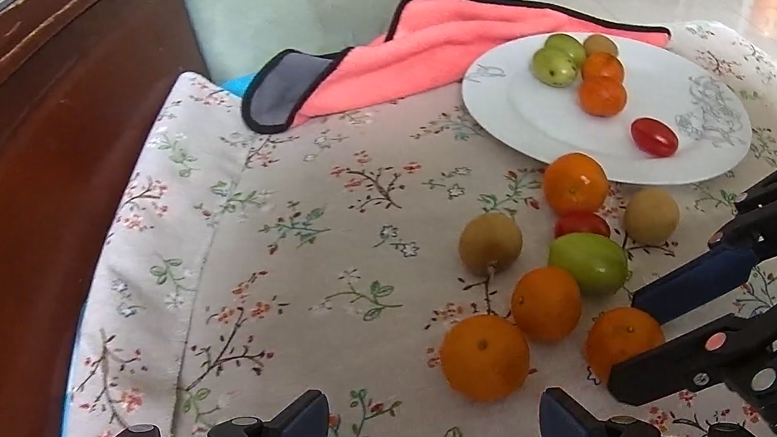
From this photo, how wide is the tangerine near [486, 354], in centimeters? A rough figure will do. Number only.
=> 3
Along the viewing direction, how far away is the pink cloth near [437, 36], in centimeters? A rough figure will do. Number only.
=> 33
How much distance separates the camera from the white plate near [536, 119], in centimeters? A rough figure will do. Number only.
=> 29
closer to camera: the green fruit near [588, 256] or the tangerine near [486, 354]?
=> tangerine
